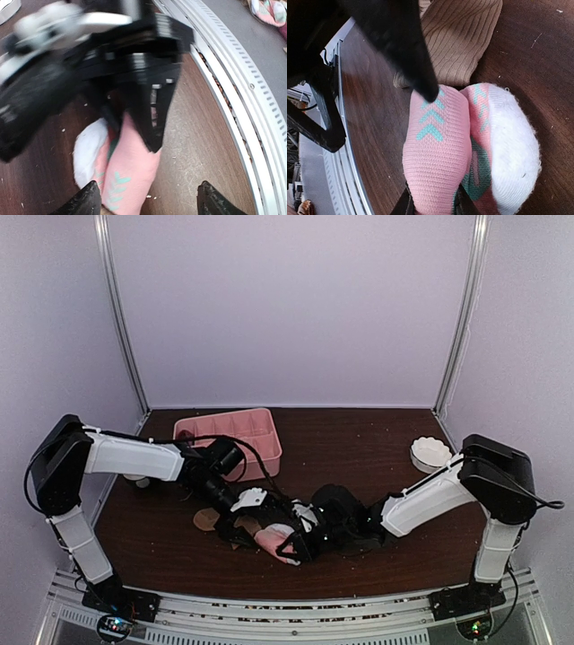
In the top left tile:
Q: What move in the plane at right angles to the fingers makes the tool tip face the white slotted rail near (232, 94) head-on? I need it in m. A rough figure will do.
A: Pointing the fingers straight at the white slotted rail near (232, 94) calls for a shift of 0.12 metres right and 0.03 metres up.
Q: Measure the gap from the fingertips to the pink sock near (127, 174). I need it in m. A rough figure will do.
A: Distance from the fingertips to the pink sock near (127, 174): 0.04 metres.
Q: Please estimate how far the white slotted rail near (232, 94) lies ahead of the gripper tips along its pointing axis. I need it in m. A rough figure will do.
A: In the pointing direction, the distance still to close between the jaws and the white slotted rail near (232, 94) is 0.13 metres.
